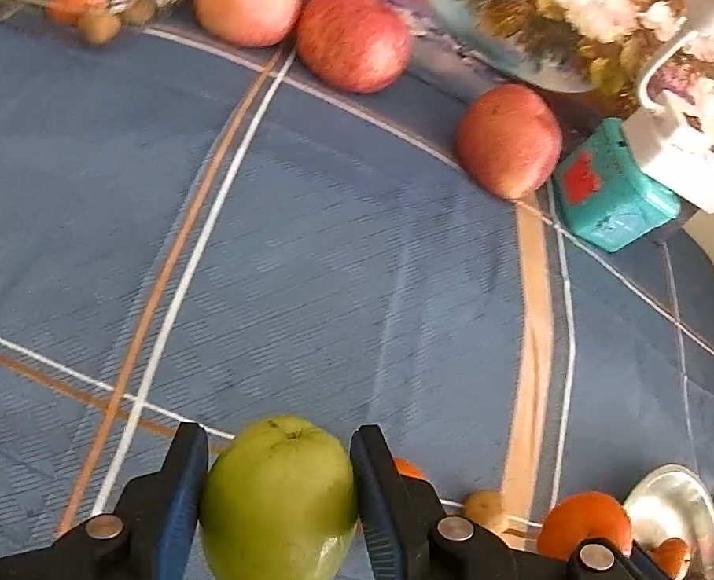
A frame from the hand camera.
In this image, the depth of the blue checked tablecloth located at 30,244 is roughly 17.7 centimeters.
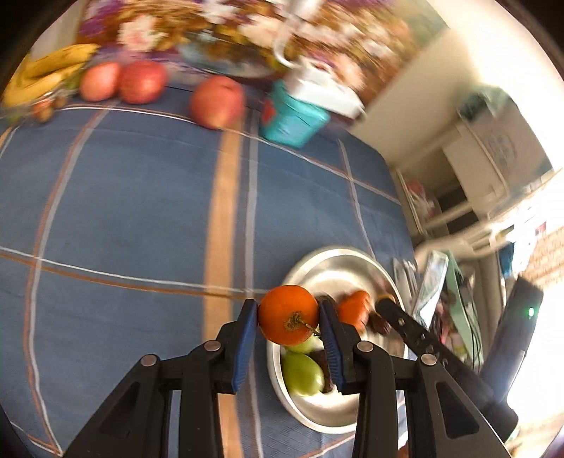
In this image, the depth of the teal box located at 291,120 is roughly 26.8 centimeters.
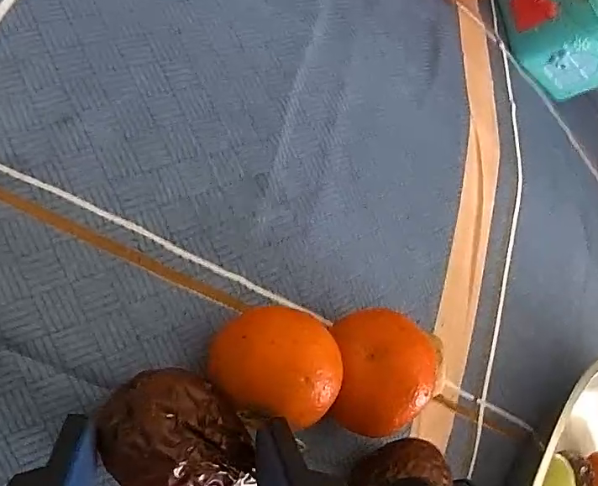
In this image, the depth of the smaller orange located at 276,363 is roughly 12.2 centimeters.
